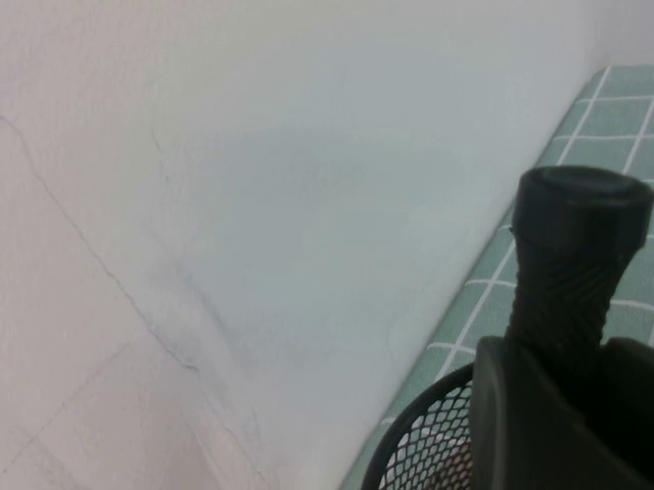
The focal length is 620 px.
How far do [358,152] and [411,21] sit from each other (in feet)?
0.22

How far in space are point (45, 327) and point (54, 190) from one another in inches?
1.47

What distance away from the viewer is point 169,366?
0.665ft

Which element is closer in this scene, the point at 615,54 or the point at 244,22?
the point at 244,22

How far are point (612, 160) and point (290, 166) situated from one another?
0.825 feet

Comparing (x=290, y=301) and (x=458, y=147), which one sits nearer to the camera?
(x=290, y=301)

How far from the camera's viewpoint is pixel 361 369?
0.936 ft

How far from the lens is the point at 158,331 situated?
0.20 m

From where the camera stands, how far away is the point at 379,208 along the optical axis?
0.924 ft

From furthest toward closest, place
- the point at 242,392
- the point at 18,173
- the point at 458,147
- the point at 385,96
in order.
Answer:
the point at 458,147
the point at 385,96
the point at 242,392
the point at 18,173

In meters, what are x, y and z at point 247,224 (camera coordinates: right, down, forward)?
(-0.027, -0.012, 0.221)

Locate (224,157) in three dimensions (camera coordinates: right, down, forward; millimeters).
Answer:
(-33, -34, 209)

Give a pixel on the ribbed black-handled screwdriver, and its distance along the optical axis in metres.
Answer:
[572, 276], 0.102 metres

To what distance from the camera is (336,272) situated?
10.35 inches

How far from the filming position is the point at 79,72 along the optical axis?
0.547ft

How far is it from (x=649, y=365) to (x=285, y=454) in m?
0.18

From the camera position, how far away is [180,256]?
20.0 centimetres

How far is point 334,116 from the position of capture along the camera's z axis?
24.9cm
